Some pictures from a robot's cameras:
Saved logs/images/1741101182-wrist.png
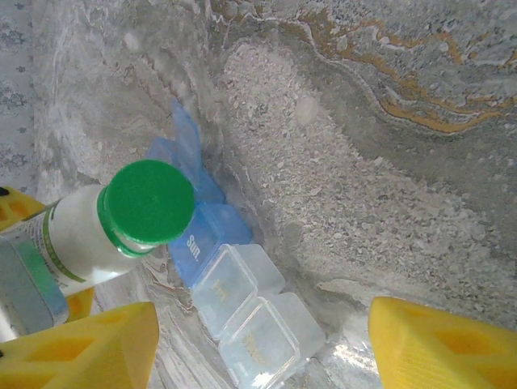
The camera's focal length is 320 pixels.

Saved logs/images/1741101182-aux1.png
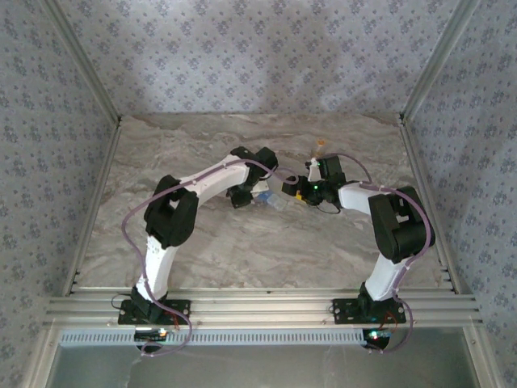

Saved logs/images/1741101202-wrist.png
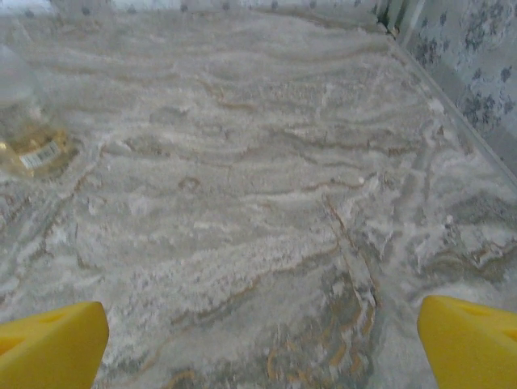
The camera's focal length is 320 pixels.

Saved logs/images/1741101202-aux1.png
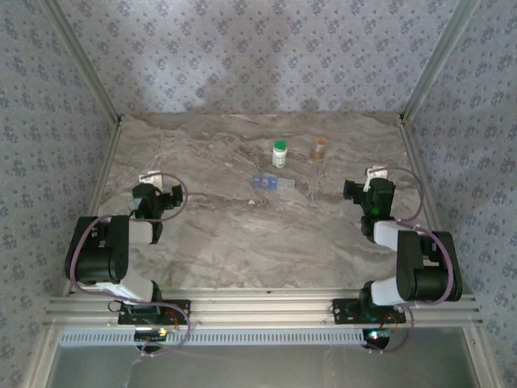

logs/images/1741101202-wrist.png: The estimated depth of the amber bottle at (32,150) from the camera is 20 cm.
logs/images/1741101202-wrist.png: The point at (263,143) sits 25 cm from the camera.
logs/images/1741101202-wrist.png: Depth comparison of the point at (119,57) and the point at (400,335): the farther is the point at (119,57).
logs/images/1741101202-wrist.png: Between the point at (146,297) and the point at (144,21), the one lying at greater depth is the point at (144,21).
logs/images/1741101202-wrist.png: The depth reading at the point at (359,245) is 20 cm.
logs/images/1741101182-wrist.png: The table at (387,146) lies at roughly 11 cm from the camera.
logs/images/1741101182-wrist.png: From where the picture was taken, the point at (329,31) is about 13 cm away.
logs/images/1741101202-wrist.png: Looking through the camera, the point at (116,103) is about 27 cm away.
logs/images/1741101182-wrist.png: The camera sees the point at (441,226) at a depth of 10 cm.
